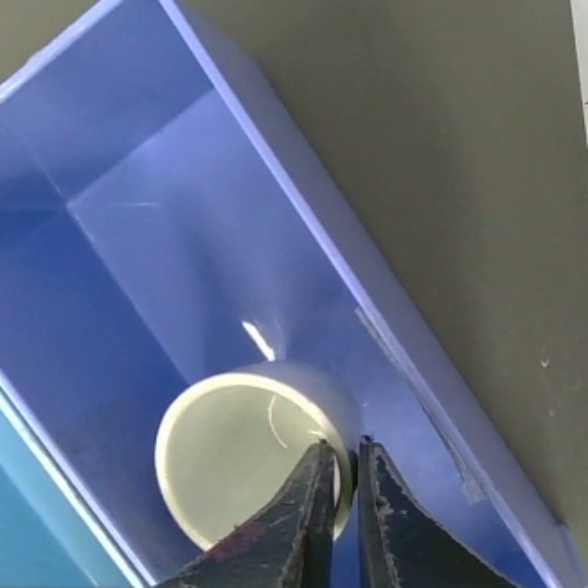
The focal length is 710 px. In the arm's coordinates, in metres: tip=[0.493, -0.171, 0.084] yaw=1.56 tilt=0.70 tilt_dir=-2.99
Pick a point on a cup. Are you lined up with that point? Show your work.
Cup: at (240, 428)
Spot straight below the gripper: (376, 395)
Gap right in the image ≈ -0.027 m
Gap up in the image ≈ 0.002 m
Image right, in the arm's axes = (cos(yaw), sin(yaw)) = (cos(1.56), sin(1.56)) = (0.011, 1.000)
Image up, in the arm's axes = (-sin(yaw), cos(yaw)) = (-1.000, 0.011)
Move = gap right × image right + gap up × image up = -0.027 × (0.011, 1.000) + 0.002 × (-1.000, 0.011) = (-0.002, -0.027) m
New position = tip + move = (0.493, -0.171) + (-0.002, -0.027) = (0.491, -0.198) m
Length of the move = √((-0.002)² + (-0.027)²) = 0.027 m
Lined up (within 0.02 m)? 0.027 ≥ 0.02, so no
